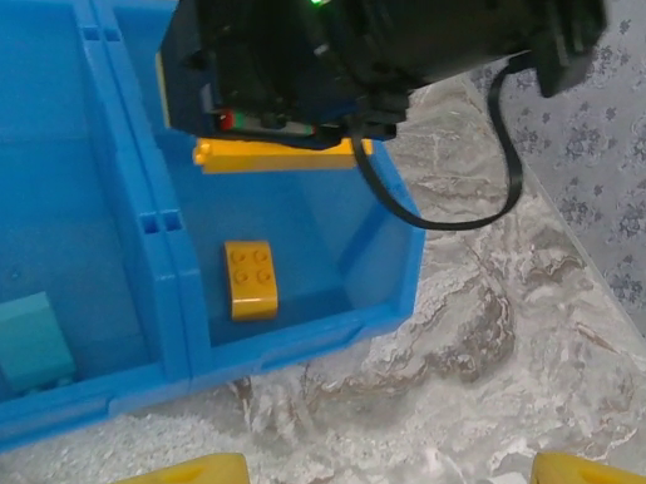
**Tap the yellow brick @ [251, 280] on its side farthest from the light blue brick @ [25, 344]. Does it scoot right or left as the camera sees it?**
left

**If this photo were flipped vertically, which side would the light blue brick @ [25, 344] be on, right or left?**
left

